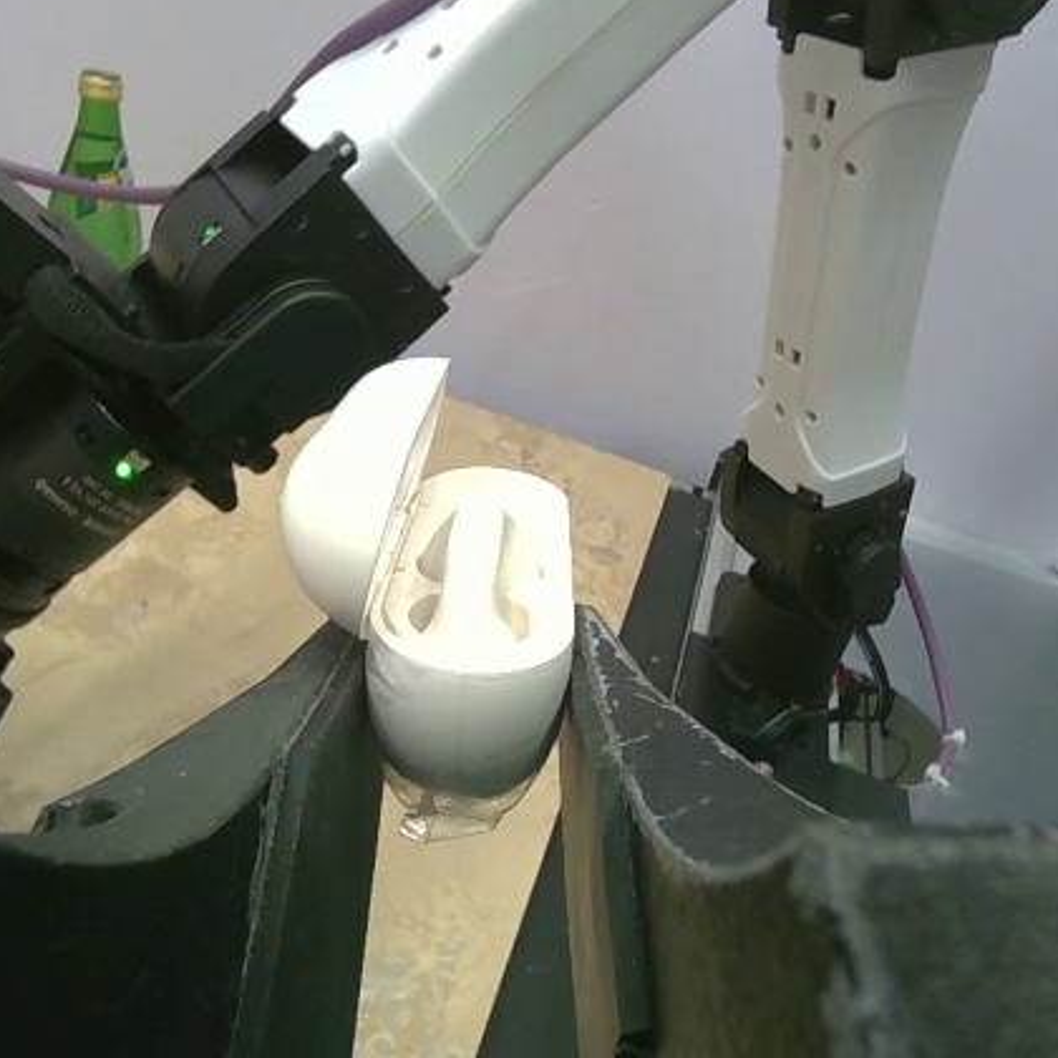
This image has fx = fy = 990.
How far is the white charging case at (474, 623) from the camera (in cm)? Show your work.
True span ≈ 5.5 cm
Endpoints: (358, 384), (542, 763)
Span in pixels = √((542 − 358)² + (763 − 384)²) = 421 px
Depth = focal length × true span / span in pixels = 990 × 5.5 / 421 = 12.9 cm
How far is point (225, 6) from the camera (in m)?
0.77
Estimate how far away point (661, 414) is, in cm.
80.4
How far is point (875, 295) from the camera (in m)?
0.39
